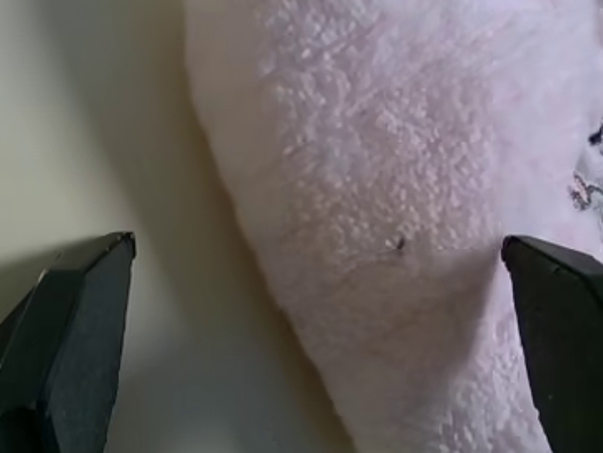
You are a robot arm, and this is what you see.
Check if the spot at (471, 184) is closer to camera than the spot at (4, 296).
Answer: No
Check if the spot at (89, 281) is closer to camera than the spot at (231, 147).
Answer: Yes
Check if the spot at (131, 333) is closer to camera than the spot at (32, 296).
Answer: No
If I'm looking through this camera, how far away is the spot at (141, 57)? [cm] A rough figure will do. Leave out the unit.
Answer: 15
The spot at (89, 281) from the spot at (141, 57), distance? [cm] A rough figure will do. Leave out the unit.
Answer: 7
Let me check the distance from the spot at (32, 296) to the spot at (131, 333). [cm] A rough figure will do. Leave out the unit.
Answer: 4
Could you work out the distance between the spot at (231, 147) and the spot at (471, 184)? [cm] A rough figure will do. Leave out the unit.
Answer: 5
